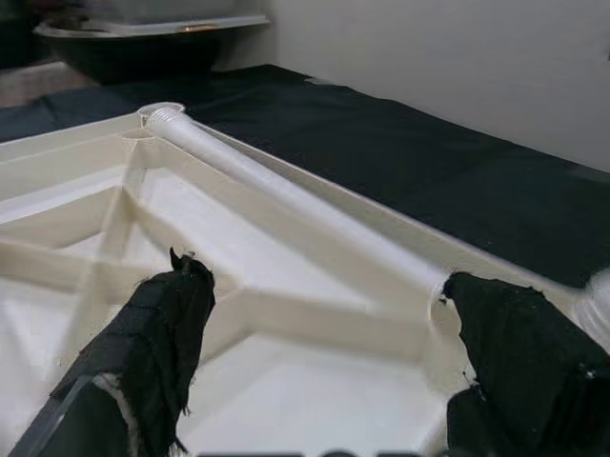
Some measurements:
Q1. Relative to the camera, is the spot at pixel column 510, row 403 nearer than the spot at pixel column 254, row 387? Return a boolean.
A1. true

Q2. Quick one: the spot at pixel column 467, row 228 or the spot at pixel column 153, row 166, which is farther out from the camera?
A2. Looks like the spot at pixel column 153, row 166.

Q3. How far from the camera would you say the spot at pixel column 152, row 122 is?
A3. Roughly 43.1cm from the viewpoint.

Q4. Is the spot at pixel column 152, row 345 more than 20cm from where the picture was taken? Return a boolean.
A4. false

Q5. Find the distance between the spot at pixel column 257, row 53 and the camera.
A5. Close to 83.1cm.

